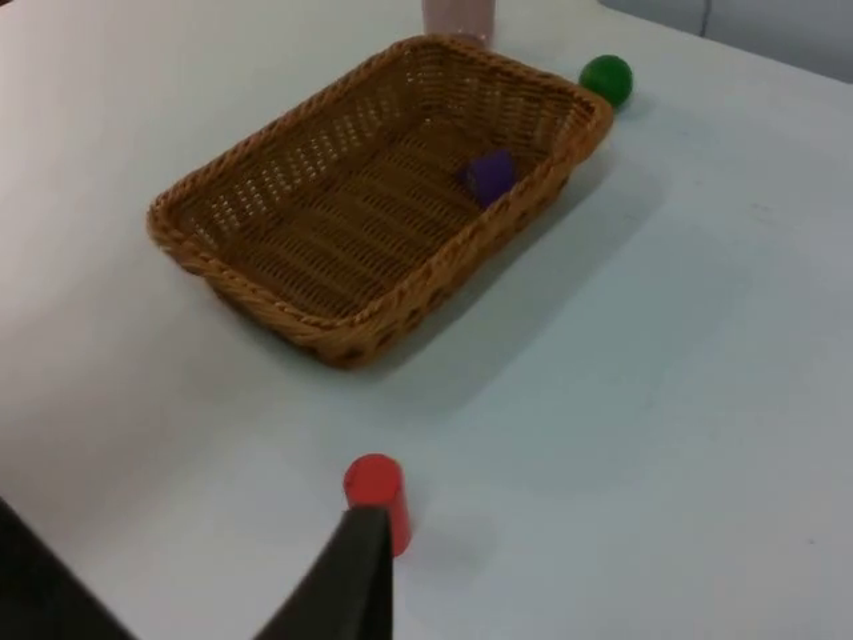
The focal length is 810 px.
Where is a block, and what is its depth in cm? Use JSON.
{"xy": [489, 175], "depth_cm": 58.1}
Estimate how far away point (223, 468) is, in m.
0.467
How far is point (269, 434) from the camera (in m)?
0.480
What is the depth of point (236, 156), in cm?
56.2
